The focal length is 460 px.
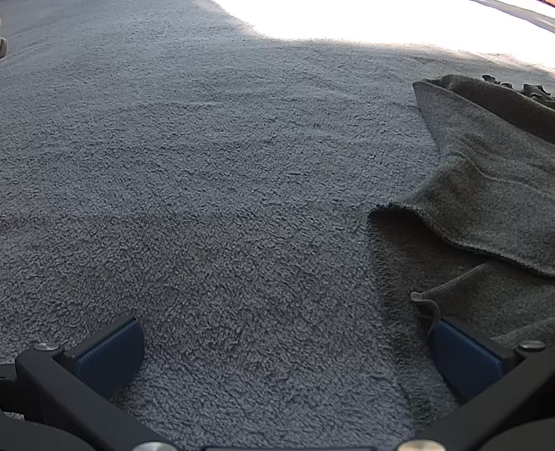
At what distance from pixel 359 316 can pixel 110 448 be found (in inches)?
4.28

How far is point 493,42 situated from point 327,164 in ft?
1.30

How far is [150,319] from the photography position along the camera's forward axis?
153 millimetres

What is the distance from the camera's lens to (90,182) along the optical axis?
0.719 feet

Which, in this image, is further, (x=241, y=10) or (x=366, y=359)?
(x=241, y=10)

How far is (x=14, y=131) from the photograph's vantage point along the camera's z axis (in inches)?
10.79

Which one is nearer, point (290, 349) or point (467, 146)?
point (290, 349)

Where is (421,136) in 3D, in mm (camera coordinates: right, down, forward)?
(89, -55, 268)

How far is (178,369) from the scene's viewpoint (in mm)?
137

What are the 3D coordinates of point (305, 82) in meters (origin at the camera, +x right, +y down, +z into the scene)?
(0.021, -0.107, 0.327)

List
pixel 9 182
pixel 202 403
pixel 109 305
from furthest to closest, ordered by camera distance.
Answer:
pixel 9 182
pixel 109 305
pixel 202 403

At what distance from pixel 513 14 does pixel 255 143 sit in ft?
2.26

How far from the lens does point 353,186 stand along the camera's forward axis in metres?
0.22

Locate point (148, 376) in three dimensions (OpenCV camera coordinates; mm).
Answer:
(-41, 48, 134)

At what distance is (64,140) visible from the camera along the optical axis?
0.26 meters

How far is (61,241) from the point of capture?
18.2cm

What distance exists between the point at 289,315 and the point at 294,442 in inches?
1.94

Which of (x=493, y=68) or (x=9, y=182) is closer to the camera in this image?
(x=9, y=182)

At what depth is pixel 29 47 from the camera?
1.543 ft

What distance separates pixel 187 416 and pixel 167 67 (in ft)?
1.03

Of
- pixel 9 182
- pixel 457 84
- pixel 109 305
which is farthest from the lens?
pixel 457 84

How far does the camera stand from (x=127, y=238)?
0.19m

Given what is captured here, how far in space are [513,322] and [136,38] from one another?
463 mm
